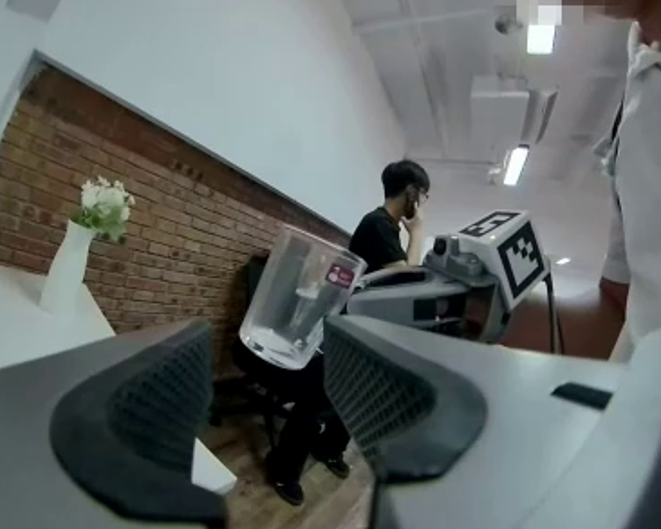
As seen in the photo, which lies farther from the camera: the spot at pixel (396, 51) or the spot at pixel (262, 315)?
spot at pixel (396, 51)
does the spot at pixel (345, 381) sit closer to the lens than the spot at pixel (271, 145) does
yes
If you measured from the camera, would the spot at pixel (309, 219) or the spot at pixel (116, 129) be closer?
spot at pixel (116, 129)
